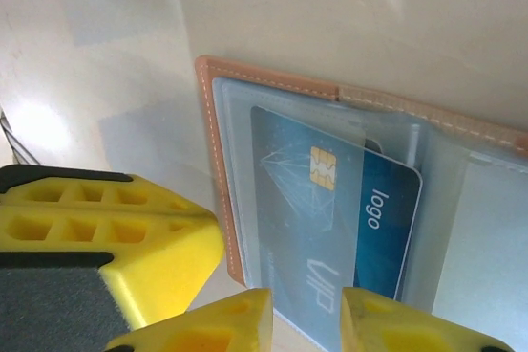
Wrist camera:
Question: Estimate how far the blue credit card @ (x=323, y=220) sits to the left or right of the gripper tips. Answer in inches. Just the number. Use signs: + is right.
Answer: 0.2

Question: How far ahead of the fingertips is the blue credit card @ (x=323, y=220), measured along the gripper's pointing direction? Answer in inches. Just the number.
Answer: 0.8

Question: In the wrist cam view, is the blue credit card @ (x=323, y=220) up or down from where the gripper points, and by how much? Answer in inches. Just the number. Count up as positive.
Answer: 0.5

